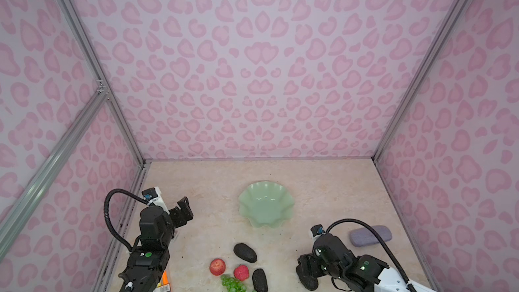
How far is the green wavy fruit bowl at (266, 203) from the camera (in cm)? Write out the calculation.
Real size ≈ 22.9 cm
Opposite edges: (238, 203), (294, 203)
Size in pixels = 294 - 238 = 56 px
Focal length ≈ 250 px
Depth = focal length · real size / size in pixels = 250 · 22.9 / 56 = 102.2 cm
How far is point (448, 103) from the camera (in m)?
0.84
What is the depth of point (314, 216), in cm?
102.4
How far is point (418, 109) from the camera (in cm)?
97.6
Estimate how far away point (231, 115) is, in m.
1.09
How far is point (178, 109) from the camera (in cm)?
105.7
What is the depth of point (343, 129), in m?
1.14
